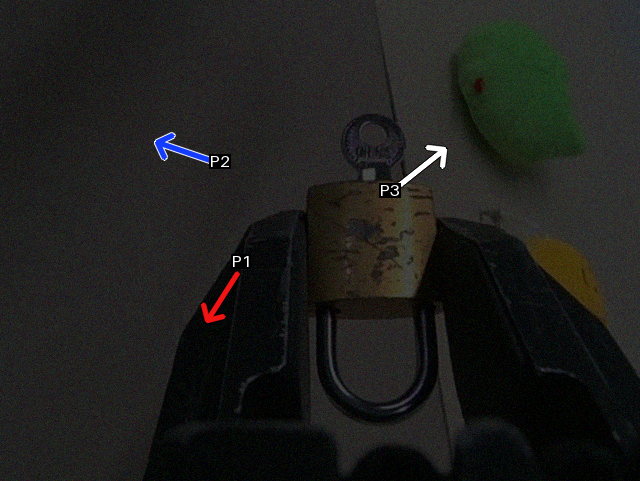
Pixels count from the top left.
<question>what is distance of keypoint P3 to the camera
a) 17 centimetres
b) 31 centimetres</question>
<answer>b)</answer>
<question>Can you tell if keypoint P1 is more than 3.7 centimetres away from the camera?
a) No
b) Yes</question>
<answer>b)</answer>
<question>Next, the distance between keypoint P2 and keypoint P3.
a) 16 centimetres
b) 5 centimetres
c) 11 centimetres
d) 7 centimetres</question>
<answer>a)</answer>
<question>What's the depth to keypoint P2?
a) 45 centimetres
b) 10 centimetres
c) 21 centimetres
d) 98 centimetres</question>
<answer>c)</answer>
